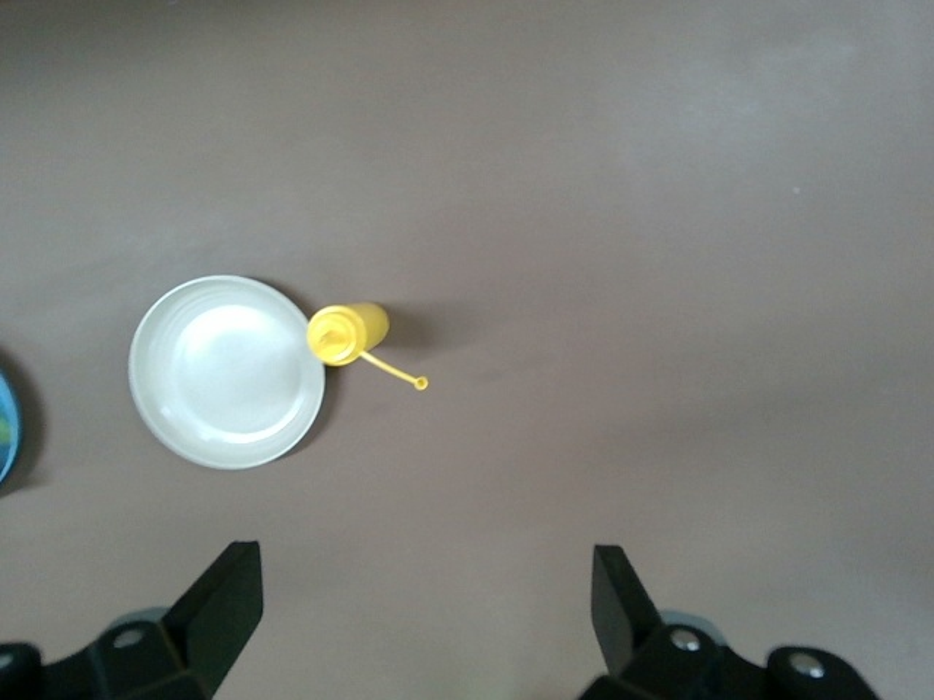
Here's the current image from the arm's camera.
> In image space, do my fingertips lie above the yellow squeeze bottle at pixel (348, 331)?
nope
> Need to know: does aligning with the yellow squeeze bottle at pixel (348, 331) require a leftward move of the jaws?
yep
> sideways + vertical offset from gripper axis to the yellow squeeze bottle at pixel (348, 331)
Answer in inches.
3.3 in to the left, 1.7 in up
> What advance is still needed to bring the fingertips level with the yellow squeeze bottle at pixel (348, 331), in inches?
~11.5 in
